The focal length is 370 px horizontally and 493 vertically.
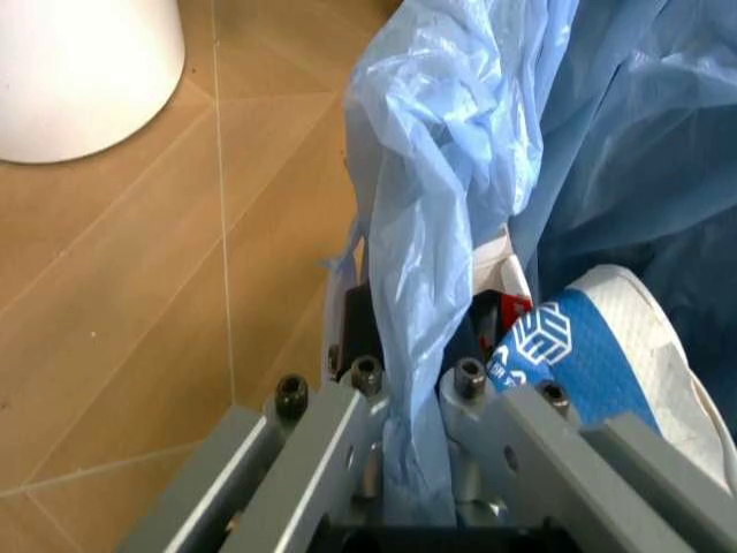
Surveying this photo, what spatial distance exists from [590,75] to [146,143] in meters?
0.59

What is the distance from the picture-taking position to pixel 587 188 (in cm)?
18.7

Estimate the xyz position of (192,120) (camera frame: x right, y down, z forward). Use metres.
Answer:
(-0.269, -0.183, 0.584)

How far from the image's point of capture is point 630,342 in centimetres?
15.4

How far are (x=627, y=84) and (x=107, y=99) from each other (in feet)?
1.90

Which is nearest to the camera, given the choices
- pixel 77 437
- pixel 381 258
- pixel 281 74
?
pixel 381 258

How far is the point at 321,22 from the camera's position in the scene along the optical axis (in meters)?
0.72

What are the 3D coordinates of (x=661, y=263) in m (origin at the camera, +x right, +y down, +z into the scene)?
(0.156, -0.005, 0.194)

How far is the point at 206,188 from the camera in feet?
1.78

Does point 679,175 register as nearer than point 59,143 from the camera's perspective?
Yes

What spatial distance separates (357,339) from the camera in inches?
4.33

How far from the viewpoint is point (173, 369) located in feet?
1.46

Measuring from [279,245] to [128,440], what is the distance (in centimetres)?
24.9

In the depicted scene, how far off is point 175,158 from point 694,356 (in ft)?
1.98

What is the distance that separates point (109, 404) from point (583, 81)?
495 millimetres

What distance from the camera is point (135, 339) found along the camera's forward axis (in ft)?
1.48

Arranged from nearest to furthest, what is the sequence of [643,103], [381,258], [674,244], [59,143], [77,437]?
[381,258] → [643,103] → [674,244] → [77,437] → [59,143]

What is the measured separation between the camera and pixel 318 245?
0.54 meters

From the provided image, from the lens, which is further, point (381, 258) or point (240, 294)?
point (240, 294)

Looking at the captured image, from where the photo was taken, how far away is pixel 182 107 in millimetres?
590

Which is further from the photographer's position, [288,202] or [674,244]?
[288,202]

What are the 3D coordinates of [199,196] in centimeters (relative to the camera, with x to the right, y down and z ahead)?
(-23.7, -8.6, 53.6)

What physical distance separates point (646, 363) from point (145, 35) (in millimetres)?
605
